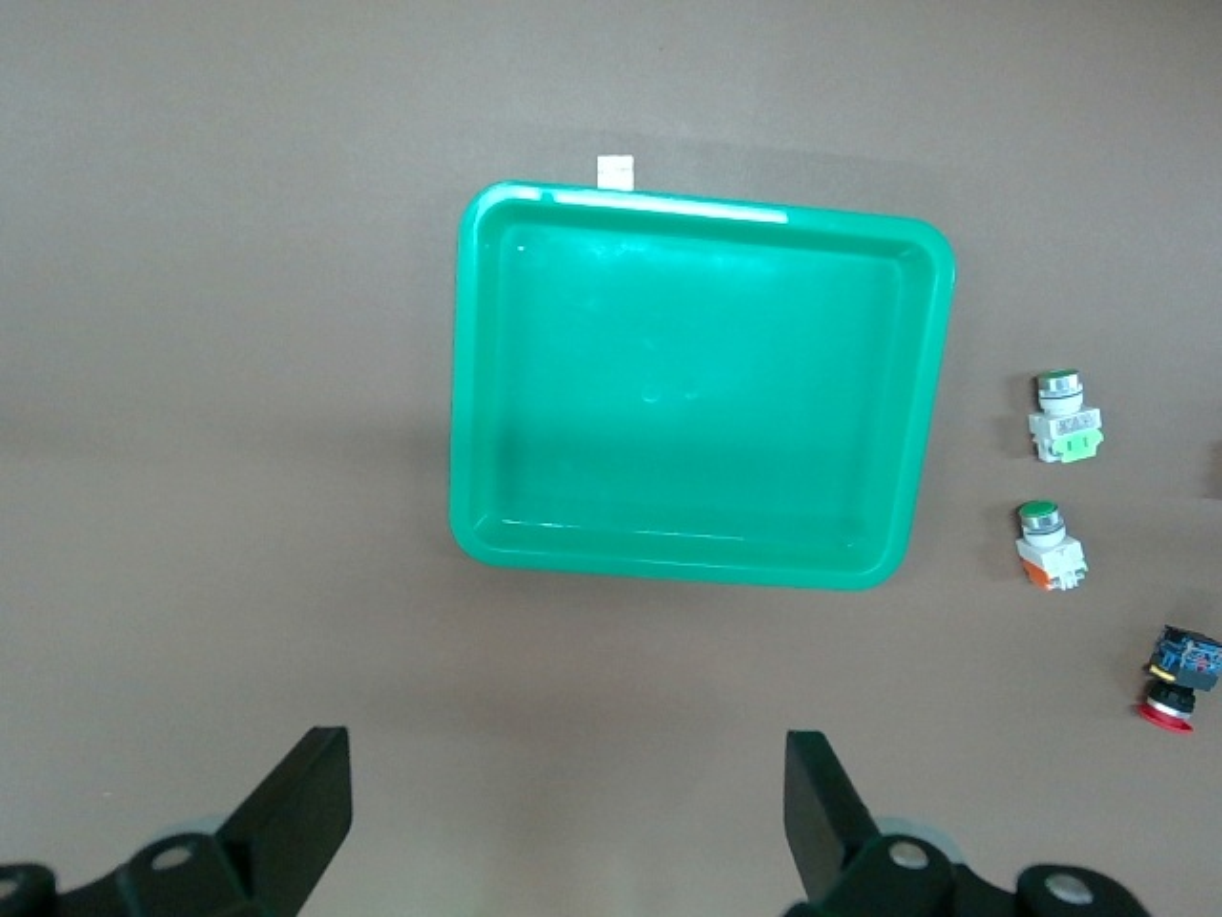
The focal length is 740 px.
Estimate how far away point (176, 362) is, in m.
0.517
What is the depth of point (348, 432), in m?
0.532
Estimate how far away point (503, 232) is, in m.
0.499
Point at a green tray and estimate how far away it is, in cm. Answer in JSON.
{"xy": [697, 381], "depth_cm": 53.0}
